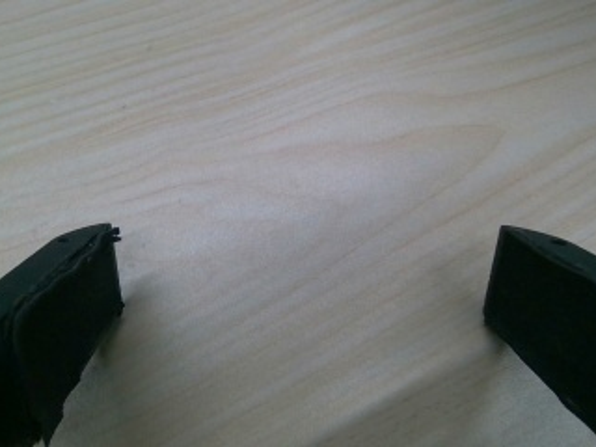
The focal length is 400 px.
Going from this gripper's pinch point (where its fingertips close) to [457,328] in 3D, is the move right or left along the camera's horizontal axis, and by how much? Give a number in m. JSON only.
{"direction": "right", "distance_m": 0.037}

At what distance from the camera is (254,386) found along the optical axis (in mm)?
89

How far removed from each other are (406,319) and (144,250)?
6.8cm

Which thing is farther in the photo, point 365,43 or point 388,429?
point 365,43

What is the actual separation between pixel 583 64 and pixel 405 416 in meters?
0.13

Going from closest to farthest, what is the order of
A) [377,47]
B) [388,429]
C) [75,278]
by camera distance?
[75,278], [388,429], [377,47]

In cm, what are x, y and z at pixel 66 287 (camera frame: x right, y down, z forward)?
(-3.9, 1.1, 6.5)

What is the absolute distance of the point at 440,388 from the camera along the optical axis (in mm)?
93

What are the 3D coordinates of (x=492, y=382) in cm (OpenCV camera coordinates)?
(4.4, 3.6, 9.4)

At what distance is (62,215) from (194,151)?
4.0 cm

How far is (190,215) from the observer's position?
10.8cm

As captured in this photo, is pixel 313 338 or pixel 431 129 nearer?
pixel 313 338

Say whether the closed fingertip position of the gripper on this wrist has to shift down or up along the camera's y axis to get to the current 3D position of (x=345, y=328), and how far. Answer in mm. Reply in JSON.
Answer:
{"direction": "down", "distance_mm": 19}

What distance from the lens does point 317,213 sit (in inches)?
4.36

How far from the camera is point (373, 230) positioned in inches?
4.31

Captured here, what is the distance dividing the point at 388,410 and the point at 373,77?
0.10 m

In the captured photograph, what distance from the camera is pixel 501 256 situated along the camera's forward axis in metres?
0.08

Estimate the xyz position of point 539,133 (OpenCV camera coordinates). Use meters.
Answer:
(0.074, -0.028, 0.130)

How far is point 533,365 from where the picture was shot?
79mm

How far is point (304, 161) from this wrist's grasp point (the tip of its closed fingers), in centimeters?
2.5

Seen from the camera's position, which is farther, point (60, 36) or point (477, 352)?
point (60, 36)

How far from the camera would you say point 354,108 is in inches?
5.07

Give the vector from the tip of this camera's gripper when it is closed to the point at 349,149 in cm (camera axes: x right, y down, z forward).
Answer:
(1.4, -2.8, 0.8)

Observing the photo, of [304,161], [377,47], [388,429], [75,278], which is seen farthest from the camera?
[377,47]

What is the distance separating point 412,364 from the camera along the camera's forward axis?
95 millimetres
